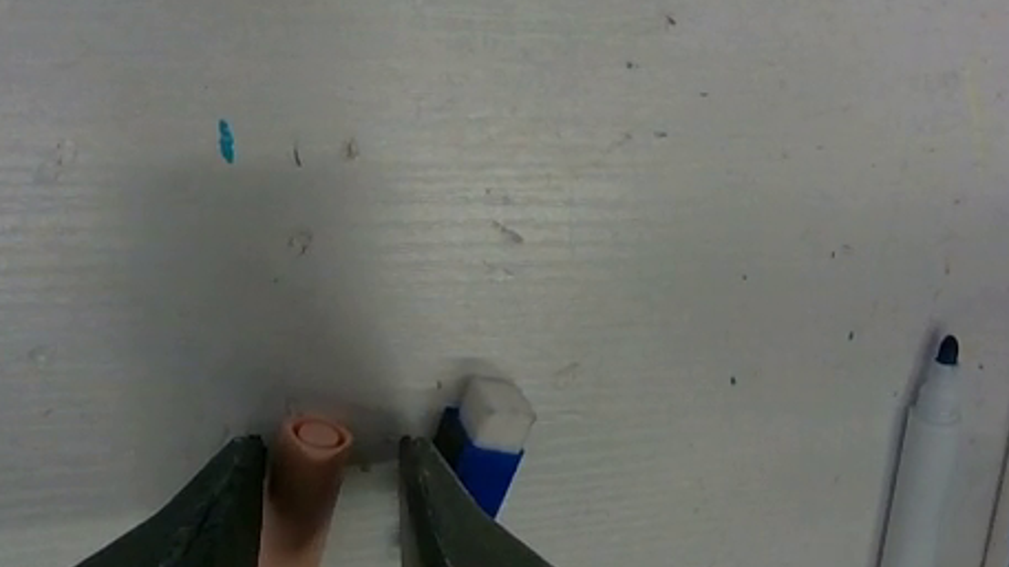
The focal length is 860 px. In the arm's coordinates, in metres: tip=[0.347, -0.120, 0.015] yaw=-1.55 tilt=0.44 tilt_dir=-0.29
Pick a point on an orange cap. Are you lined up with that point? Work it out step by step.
Orange cap: at (303, 471)
Spot straight below the gripper: (341, 444)
Offset right in the image ≈ -0.007 m
Offset up in the image ≈ -0.001 m
Image right, in the arm's axes = (cos(yaw), sin(yaw)) = (cos(-1.55), sin(-1.55)) = (0.021, -1.000)
Image up, in the arm's axes = (-sin(yaw), cos(yaw)) = (1.000, 0.021)
Move = offset right × image right + offset up × image up = -0.007 × (0.021, -1.000) + (-0.001) × (1.000, 0.021) = (-0.001, 0.007) m
Target = tip + move = (0.347, -0.120) + (-0.001, 0.007) = (0.346, -0.113) m
Length of the move = √((-0.001)² + 0.007²) = 0.007 m
Lined up (within 0.02 m)? 0.007 < 0.02, so yes
